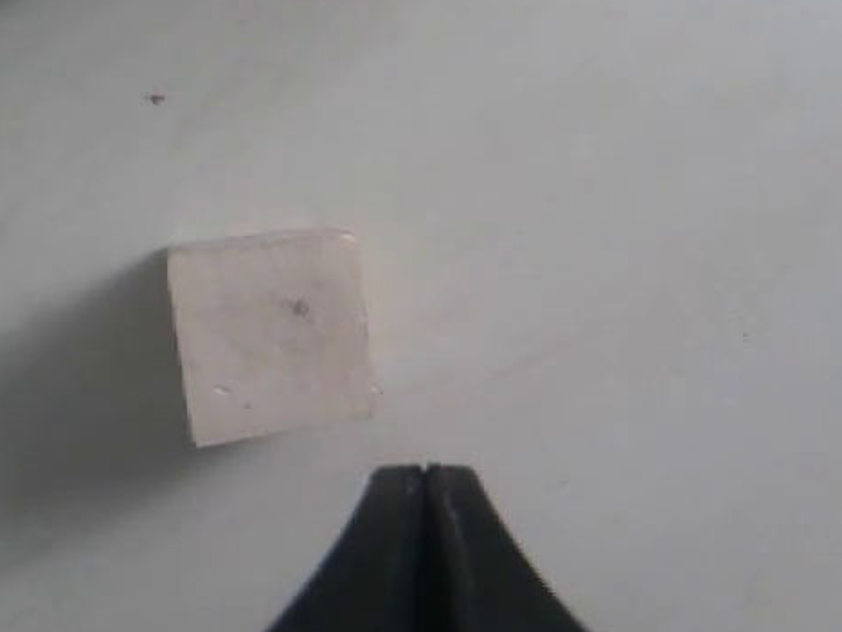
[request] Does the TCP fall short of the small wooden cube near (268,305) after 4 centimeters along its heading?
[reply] Yes.
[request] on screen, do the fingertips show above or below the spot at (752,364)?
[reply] Below.
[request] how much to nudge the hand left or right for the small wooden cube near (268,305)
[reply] Left by 0.033 meters.
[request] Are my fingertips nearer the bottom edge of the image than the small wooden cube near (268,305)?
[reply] Yes.
